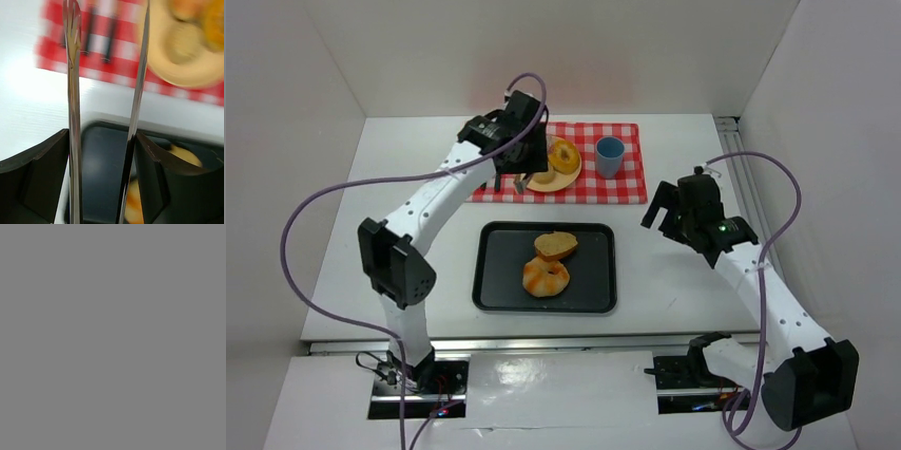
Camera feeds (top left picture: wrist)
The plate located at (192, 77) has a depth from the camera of 0.334 m.
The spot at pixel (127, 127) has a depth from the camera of 0.353 m.
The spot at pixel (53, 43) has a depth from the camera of 0.316 m.
